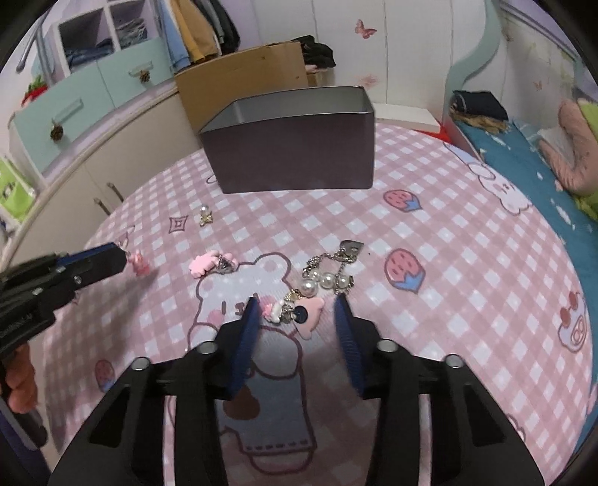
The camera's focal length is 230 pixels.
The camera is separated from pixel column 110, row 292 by 16.1 cm.
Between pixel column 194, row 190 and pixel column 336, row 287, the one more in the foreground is pixel column 336, row 287.
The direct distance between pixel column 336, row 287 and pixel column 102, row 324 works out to 19.6 cm.
